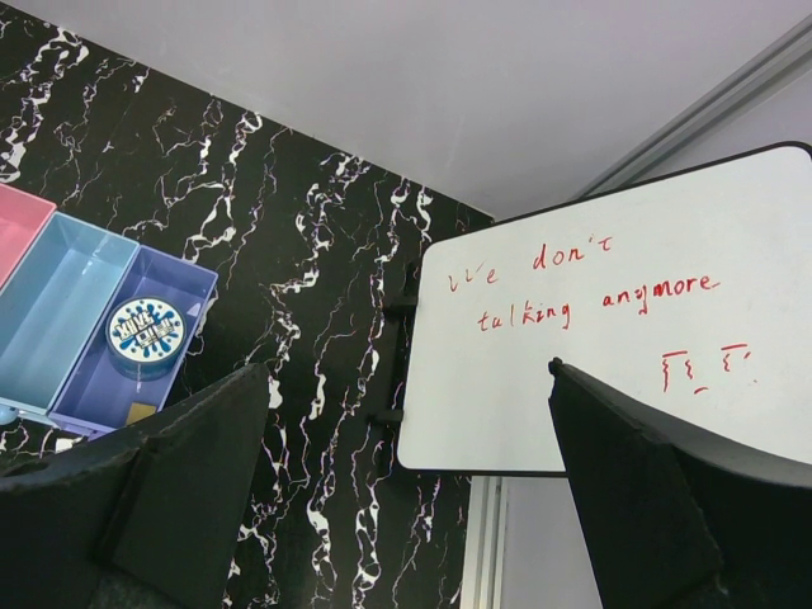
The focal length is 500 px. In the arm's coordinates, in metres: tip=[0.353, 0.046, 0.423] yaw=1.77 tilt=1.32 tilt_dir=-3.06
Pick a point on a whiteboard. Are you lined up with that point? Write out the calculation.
Whiteboard: pixel (708, 345)
Going straight down, the gripper lands at: (236, 487)
Offset right in the picture: about 0.326 m
Offset up in the picture: about 0.098 m
Picture right, in the arm's axes = (cos(yaw), sin(yaw)) = (cos(1.77), sin(1.77)) = (-0.198, 0.980)
Picture up, in the arm's axes = (-sin(yaw), cos(yaw)) = (-0.980, -0.198)
Move = offset right * picture right + offset up * picture up = 0.326 * (-0.198, 0.980) + 0.098 * (-0.980, -0.198) = (-0.161, 0.300) m
New position = tip + move = (0.353, 0.046) + (-0.161, 0.300) = (0.192, 0.346) m
Distance to move = sqrt((-0.161)^2 + 0.300^2) = 0.340 m
Lined up (within 0.02 m)? 0.340 >= 0.02, so no
